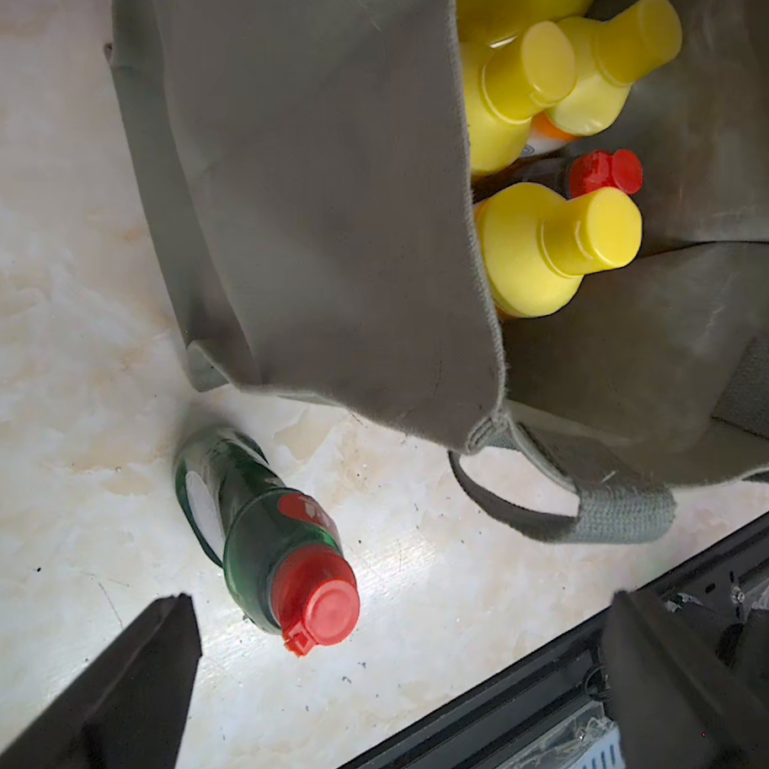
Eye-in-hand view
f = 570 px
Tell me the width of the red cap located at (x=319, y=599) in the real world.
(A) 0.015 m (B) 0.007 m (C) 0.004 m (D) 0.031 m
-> (D)
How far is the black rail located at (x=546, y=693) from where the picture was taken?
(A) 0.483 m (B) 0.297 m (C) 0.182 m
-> (A)
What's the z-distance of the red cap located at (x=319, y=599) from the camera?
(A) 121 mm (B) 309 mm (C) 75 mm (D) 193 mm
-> (D)
